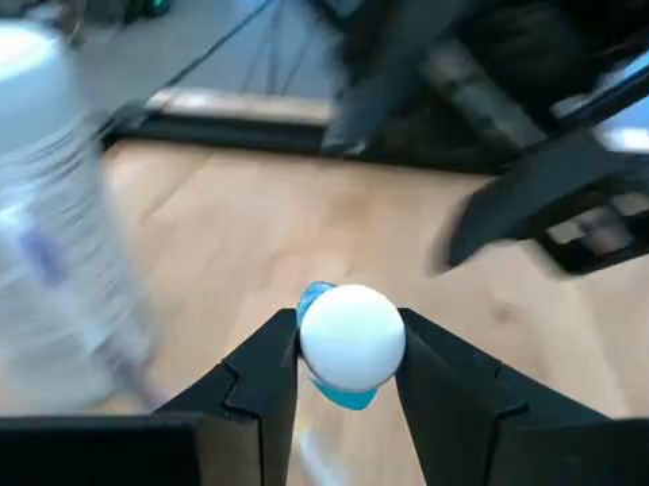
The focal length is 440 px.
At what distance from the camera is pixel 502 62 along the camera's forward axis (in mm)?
165

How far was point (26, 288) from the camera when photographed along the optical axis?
0.674ft

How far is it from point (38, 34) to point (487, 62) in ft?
0.658

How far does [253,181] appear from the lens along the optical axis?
0.491m

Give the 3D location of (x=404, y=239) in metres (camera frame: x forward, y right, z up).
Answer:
(0.419, 0.075, 0.003)

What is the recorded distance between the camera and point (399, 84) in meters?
0.125

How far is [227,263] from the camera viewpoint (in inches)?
15.16

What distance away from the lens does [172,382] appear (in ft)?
0.953

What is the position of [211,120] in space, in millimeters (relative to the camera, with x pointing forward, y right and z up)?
(571, -149, 161)

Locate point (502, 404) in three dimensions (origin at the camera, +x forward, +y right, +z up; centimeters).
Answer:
(6.2, 2.5, -2.3)

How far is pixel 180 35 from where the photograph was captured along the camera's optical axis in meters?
3.700

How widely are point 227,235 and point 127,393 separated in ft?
0.575

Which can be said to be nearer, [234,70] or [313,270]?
[313,270]

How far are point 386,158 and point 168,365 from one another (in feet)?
1.109

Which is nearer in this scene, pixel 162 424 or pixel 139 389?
pixel 162 424

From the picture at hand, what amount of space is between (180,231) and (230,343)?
0.150 meters

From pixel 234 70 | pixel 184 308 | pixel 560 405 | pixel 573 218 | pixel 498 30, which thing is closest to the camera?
pixel 560 405

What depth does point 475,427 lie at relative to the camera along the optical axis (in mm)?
66

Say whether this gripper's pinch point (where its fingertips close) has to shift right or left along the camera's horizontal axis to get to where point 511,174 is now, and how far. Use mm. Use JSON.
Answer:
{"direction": "right", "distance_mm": 52}

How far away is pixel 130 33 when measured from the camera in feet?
12.333

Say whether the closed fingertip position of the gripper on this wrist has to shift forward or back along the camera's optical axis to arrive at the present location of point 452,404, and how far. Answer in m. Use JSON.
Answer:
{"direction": "back", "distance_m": 0.037}

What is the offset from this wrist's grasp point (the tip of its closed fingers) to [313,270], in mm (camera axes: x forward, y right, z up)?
(273, -15, -4)

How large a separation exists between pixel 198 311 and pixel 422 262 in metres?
0.198

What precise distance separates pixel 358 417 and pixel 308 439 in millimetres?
35

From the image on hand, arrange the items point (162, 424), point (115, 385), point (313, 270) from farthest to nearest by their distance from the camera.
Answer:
point (313, 270) > point (115, 385) > point (162, 424)

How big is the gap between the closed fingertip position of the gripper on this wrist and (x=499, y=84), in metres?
0.116
